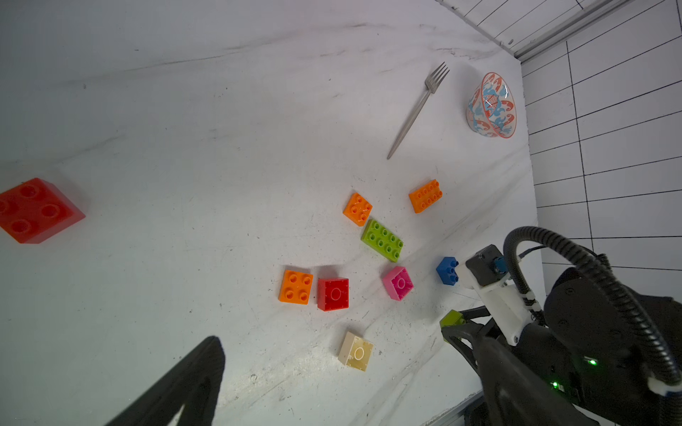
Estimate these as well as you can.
**Question:** If y coordinates were measured upward from the bottom edge of the photo, which of the long lime brick at pixel <382, 240> or the cream brick at pixel <356, 350> would have the larger y?
**Answer:** the long lime brick

**Question:** Which side of the photo, top or bottom, should a crop start from so that the long lime brick at pixel <382, 240> disappears before the cream brick at pixel <356, 350>?
**Answer:** top

